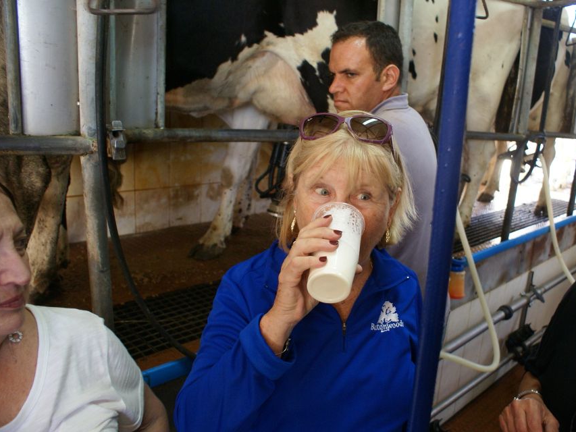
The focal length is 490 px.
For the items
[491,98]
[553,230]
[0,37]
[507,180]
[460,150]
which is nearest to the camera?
[460,150]

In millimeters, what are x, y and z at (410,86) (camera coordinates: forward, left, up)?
(3229, -811, 863)

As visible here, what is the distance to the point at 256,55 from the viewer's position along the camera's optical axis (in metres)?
2.87

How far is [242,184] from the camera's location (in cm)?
389

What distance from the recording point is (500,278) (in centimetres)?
292

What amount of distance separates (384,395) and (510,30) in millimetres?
3368

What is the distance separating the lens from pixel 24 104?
1260mm

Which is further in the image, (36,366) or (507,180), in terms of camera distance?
(507,180)

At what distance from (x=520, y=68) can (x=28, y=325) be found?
9.26 feet

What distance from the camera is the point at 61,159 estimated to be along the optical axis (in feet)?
6.74

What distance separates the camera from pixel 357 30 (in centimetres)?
190

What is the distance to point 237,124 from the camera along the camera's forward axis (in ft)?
11.3

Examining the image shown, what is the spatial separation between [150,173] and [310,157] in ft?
9.73

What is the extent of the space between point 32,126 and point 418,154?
1127 mm

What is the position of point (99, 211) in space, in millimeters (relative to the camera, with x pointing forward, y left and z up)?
(1367, 533, 12)

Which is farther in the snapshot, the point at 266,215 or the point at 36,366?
the point at 266,215

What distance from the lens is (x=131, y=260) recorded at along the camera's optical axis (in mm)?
3064

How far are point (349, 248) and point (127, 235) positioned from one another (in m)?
3.17

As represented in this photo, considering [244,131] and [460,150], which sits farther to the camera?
[244,131]

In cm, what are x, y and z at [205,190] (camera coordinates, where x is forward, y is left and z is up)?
(422, 72, 22)

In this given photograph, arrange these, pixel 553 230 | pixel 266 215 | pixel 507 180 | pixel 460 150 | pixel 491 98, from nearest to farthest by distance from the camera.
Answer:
pixel 460 150, pixel 553 230, pixel 491 98, pixel 266 215, pixel 507 180

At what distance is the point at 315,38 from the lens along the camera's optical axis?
2859mm

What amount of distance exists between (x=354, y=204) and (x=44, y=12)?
0.92 m
